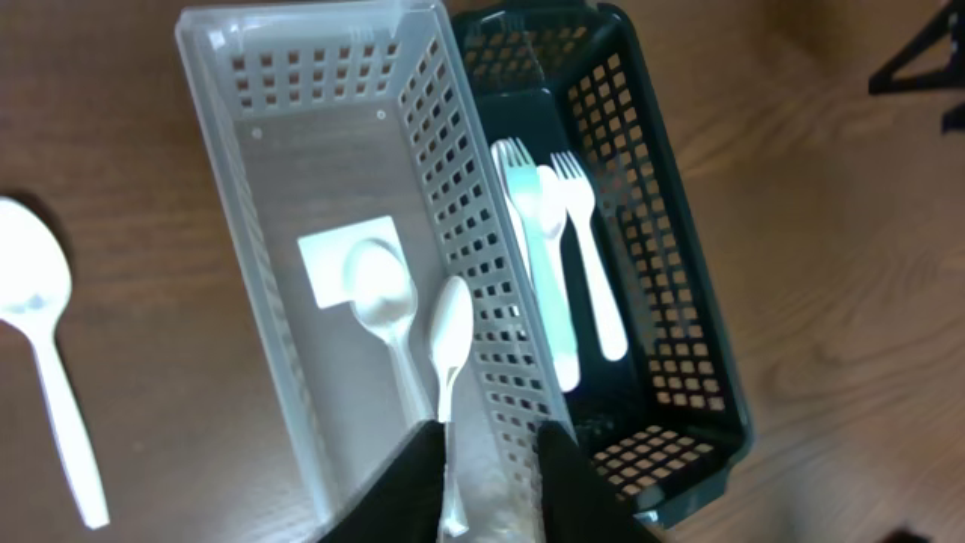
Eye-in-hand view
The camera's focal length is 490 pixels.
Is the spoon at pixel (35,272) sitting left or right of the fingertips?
Left.

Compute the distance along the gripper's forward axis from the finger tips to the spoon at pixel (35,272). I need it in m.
0.149 m.

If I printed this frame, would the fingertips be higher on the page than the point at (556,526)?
Yes.

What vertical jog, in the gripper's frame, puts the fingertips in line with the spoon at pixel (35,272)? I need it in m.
0.036 m down.

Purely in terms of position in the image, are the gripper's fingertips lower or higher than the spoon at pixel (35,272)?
Lower.

